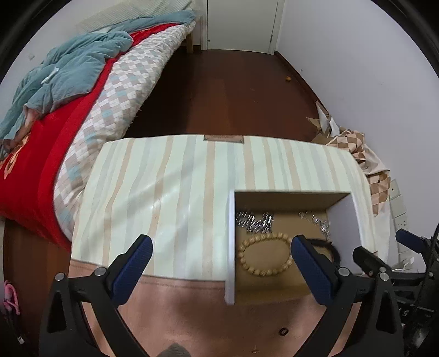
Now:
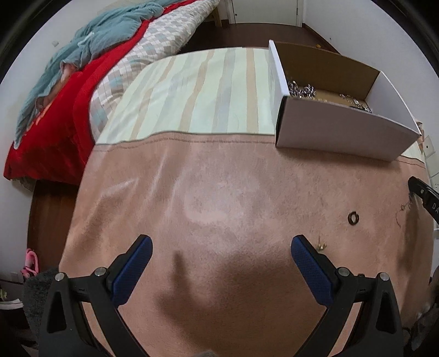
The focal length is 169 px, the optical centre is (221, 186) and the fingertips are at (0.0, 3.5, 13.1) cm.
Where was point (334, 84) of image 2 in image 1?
[294, 205]
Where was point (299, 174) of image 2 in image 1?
[243, 312]
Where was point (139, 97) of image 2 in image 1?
[100, 208]
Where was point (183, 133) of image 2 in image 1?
[150, 277]
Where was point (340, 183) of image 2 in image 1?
[276, 311]
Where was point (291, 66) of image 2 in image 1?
[249, 202]
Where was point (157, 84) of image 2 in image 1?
[115, 193]
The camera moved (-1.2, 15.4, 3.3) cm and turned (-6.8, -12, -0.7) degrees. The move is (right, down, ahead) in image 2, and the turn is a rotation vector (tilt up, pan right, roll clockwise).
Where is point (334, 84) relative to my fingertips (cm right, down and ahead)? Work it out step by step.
Match in image 1: (294, 205)
Lens distortion: too large to triangulate
Estimated depth: about 16.6 cm
Right of the camera: about 16.3 cm
Down from the camera: about -14.6 cm
From the fingertips = (right, down, depth) - fingertips = (16.3, -14.6, 16.6) - (0.0, 3.5, 13.1) = (16.3, -18.1, 3.5) cm
Is that point where the fingertips would close? no
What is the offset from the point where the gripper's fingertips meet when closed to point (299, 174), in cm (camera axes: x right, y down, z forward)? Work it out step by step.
Match in image 1: (243, 312)
Lens distortion: too large to triangulate
Estimated depth: about 14.9 cm
Right of the camera: about 7.5 cm
Down from the camera: about -1.2 cm
From the fingertips = (right, down, depth) - fingertips = (7.5, -1.2, 14.9) - (0.0, 3.5, 13.1) = (7.5, -4.7, 1.8) cm
Is that point where the fingertips would close? no
